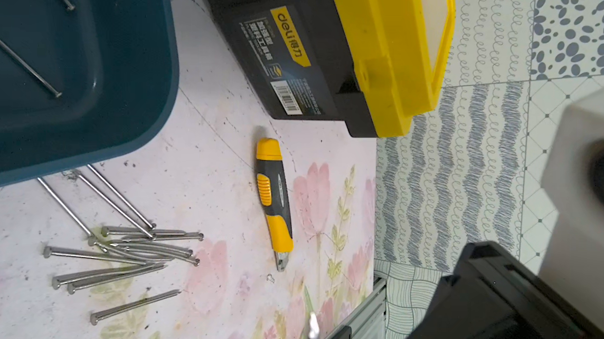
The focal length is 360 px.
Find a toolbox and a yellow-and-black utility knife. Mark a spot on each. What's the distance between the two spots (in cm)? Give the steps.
Toolbox: pixel (339, 47), depth ≈ 28.5 cm
Yellow-and-black utility knife: pixel (272, 186), depth ≈ 38.4 cm
Offset in the image plane ≈ 12.2 cm
Depth offset = 38.4 − 28.5 = 9.9 cm
Total distance = √(offset in the image plane² + depth offset²) = √(12.2² + 9.9²) = 15.7 cm
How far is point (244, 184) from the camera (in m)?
0.376
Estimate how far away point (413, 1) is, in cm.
24.2
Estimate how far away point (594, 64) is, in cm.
59.1
